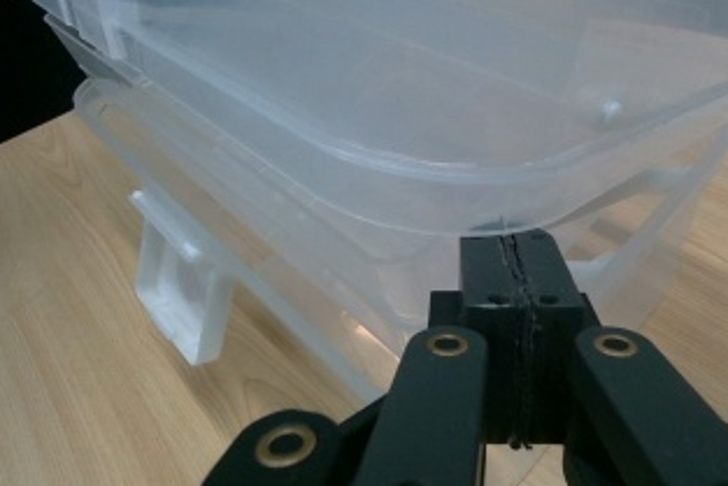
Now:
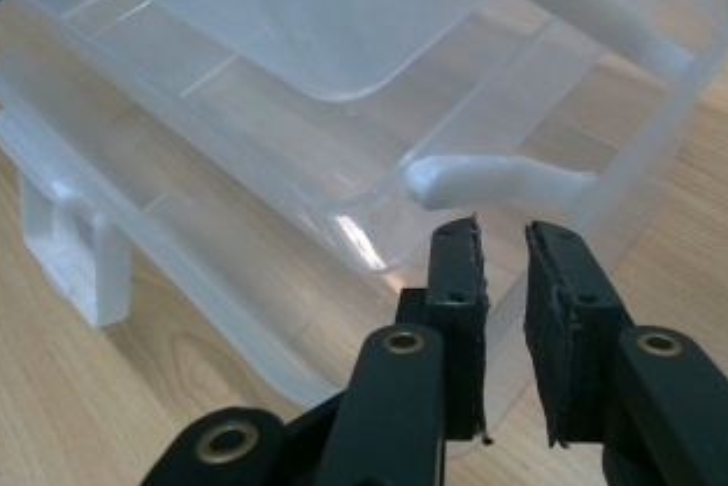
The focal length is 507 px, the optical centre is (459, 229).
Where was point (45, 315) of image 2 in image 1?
[134, 359]
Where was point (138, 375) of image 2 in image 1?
[213, 414]
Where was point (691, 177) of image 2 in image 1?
[702, 258]
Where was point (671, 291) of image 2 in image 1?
[686, 356]
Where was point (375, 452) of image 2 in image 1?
on the gripper
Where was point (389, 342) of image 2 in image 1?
on the gripper
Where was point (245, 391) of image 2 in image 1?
hidden
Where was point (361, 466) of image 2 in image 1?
on the gripper
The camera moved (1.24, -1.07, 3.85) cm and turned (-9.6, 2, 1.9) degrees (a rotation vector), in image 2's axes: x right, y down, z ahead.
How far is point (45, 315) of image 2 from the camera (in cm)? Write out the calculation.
Same point in image 1: (134, 359)
Lens distortion: small
With the camera's turn undone = (134, 359) rotated by (9.6, -2, -1.9) degrees = (122, 284)
Parallax in x = 122 - 45 = 77 px
Pixels from centre = 122 - 459 = -337 px
Depth = (focal length * move right - pixels from centre * move ahead) / parallax = (507 * 1.24 - (-337) * 3.85) / 77 = (628.68 - (-1297.45)) / 77 = 1926.13 / 77 = 25.0 cm
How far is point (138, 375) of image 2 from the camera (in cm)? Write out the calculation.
Same point in image 1: (213, 414)
Lens distortion: small
With the camera's turn undone = (213, 414) rotated by (9.6, -2, -1.9) degrees = (208, 333)
Parallax in x = 208 - 138 = 70 px
Pixels from centre = 208 - 459 = -251 px
Depth = (focal length * move right - pixels from centre * move ahead) / parallax = (507 * 1.24 - (-251) * 3.85) / 70 = (628.68 - (-966.35)) / 70 = 1595.03 / 70 = 22.8 cm
